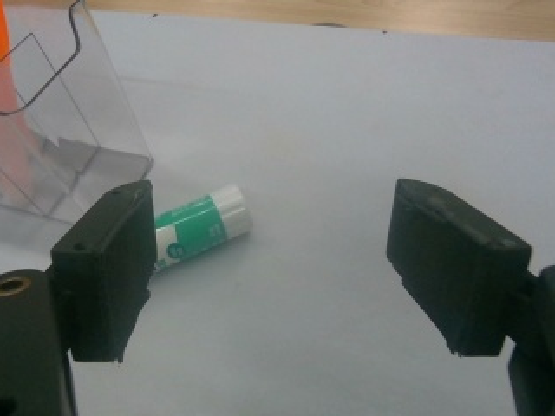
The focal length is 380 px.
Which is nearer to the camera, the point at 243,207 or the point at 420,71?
the point at 243,207

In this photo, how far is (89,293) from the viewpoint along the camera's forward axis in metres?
0.067

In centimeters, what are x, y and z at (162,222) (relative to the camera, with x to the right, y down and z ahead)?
(-5.4, 0.7, 17.3)

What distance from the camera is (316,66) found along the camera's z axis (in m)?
0.279

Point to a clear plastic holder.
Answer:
(96, 130)

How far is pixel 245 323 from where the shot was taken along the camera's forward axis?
6.70 inches

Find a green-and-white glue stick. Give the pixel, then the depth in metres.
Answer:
[203, 227], 0.175 metres

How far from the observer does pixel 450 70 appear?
10.58 inches

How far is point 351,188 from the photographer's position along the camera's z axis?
0.213 m

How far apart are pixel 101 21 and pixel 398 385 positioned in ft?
1.216

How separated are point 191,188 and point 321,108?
10.2 centimetres

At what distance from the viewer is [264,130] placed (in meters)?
0.242

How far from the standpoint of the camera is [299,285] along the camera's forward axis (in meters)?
0.180

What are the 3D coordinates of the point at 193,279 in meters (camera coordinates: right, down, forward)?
(-0.042, 0.035, 0.183)

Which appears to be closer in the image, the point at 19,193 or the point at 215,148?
the point at 19,193

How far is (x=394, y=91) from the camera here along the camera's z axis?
0.848 ft

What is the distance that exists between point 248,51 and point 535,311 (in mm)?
274

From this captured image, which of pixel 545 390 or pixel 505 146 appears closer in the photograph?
pixel 545 390

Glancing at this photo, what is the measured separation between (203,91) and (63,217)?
130 millimetres
